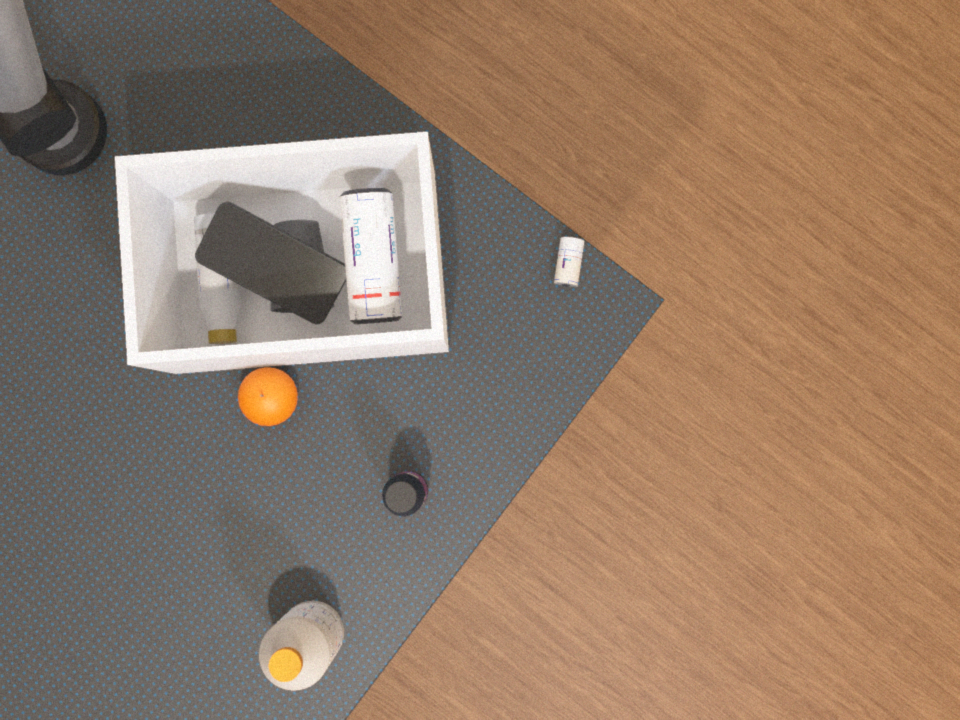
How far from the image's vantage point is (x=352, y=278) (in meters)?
1.14

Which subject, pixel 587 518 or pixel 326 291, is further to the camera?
pixel 587 518

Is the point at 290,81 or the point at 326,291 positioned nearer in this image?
the point at 326,291

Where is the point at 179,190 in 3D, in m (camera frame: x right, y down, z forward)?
(-0.318, -0.179, 1.203)

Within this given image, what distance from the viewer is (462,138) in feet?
7.16

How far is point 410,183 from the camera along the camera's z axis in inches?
49.46

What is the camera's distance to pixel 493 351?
1248mm

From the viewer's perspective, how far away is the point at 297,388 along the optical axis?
4.085 ft

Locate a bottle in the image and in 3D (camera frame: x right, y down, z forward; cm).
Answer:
(301,645), at (-17.0, 27.1, 108.1)

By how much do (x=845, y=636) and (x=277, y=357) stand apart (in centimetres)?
142.3

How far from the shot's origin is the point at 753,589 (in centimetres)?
212.8

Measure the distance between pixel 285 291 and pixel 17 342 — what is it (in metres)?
0.32

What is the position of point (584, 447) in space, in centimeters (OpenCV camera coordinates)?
(19.7, 16.5, 214.5)

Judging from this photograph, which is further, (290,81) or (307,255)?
(290,81)

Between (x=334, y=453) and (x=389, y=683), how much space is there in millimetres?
1009

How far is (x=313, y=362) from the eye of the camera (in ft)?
4.08

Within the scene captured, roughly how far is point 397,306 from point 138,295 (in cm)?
25.1

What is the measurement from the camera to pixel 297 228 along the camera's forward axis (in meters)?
1.19
